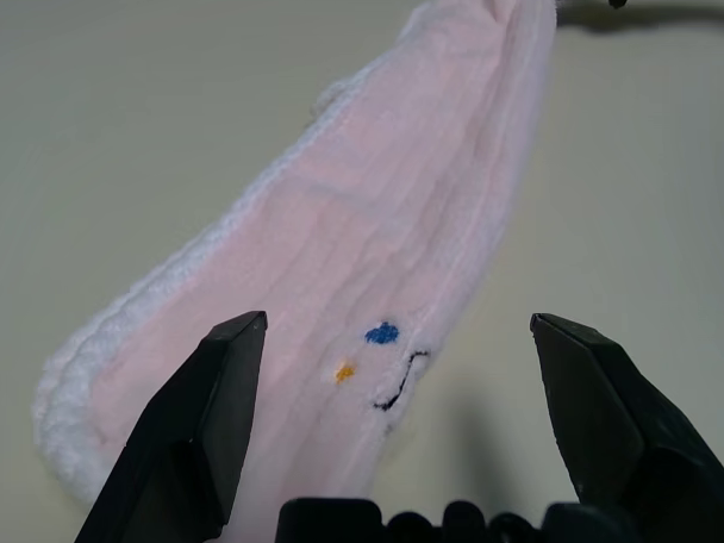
Operator: Does the camera see the spot at x=431, y=149 from a shorter distance than the spot at x=273, y=83?
Robot: Yes
Operator: Between the spot at x=382, y=93 and the spot at x=680, y=48, what's closest to the camera?
Robot: The spot at x=382, y=93
Operator: Given the spot at x=393, y=44 and the spot at x=648, y=523, return the one closer to the camera.
Robot: The spot at x=648, y=523
Operator: If I'm looking through this camera, how far away is the spot at x=189, y=75 in mm?
Robot: Approximately 338 millimeters
